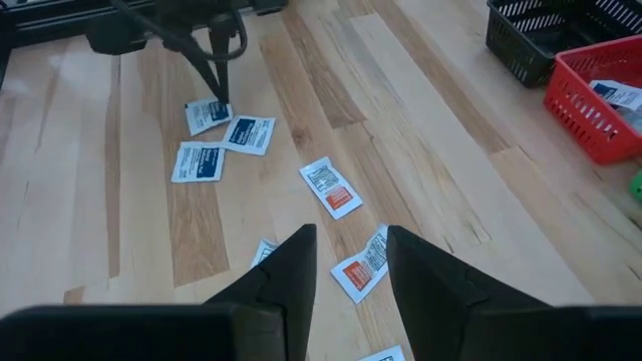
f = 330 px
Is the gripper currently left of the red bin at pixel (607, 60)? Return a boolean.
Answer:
true
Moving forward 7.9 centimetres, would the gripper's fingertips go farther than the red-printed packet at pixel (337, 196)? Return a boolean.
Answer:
false
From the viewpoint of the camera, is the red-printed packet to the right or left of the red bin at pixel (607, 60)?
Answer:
left
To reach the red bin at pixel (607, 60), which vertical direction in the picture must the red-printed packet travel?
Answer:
up
